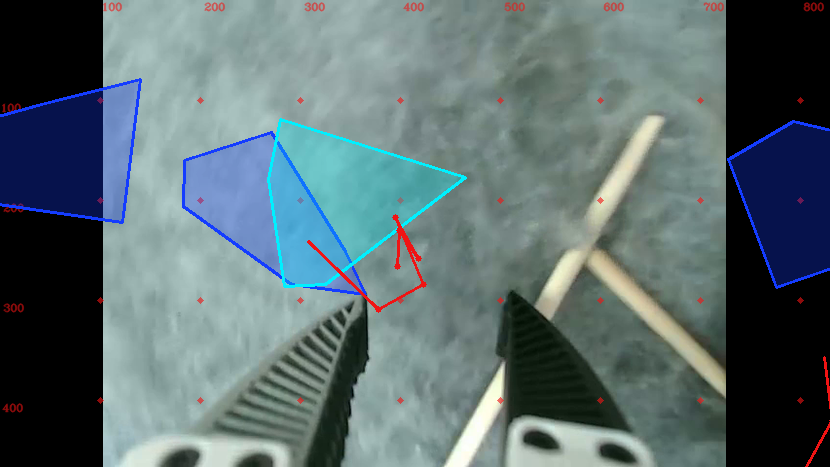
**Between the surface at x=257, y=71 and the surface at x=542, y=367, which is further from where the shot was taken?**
Looks like the surface at x=257, y=71.

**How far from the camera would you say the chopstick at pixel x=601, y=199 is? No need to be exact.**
Looks like 130 millimeters.

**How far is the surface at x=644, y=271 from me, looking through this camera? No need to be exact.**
About 131 millimeters.

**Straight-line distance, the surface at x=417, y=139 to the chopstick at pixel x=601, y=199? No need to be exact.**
Estimated: 57 millimeters.

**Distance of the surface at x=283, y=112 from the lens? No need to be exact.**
Its depth is about 139 millimeters.

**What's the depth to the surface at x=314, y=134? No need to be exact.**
The surface at x=314, y=134 sits about 138 millimeters away.

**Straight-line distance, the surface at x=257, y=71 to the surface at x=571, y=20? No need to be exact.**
It comes to 95 millimeters.

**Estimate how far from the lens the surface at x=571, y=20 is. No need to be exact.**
124 millimeters or so.

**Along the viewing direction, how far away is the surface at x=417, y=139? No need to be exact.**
134 millimeters from the camera.

